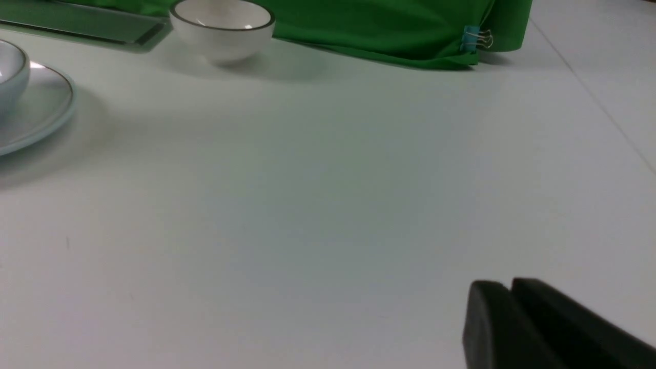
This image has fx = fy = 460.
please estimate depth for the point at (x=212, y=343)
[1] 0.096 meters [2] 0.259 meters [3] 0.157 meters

2

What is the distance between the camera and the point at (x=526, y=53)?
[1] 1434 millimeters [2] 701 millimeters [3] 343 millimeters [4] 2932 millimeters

2

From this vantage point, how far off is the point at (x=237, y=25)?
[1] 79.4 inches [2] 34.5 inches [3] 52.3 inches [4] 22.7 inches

4

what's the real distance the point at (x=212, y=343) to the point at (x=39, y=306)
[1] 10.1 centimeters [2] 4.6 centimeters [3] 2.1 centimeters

1

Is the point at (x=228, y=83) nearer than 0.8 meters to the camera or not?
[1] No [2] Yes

2

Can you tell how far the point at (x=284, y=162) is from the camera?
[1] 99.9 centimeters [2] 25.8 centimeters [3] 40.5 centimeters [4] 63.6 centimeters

3

